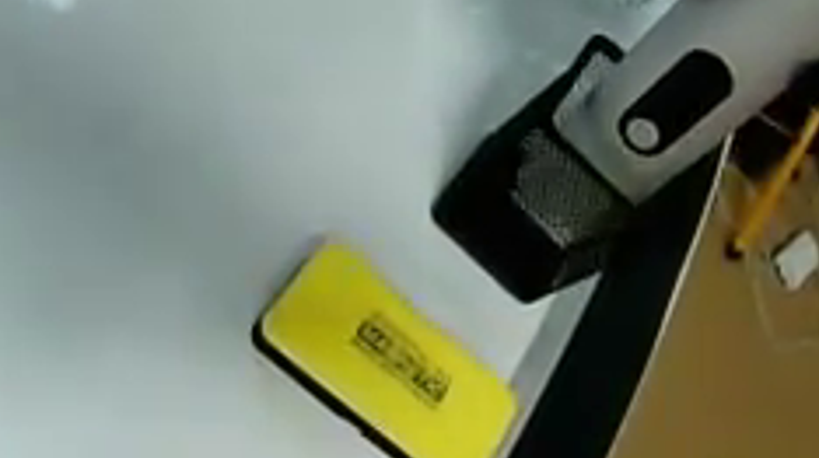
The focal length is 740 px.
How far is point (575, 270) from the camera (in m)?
0.37
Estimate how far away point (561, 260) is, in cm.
36.7
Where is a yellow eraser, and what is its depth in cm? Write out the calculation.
Location: (337, 326)
Edges: (288, 283), (491, 455)
Size in the image = sqrt((491 - 288)^2 + (455 - 283)^2) = 266 px
Actual size ≈ 11.0 cm
Distance = focal length * actual size / size in the image = 740 * 11.0 / 266 = 30.6 cm
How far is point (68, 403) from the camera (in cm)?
26.1
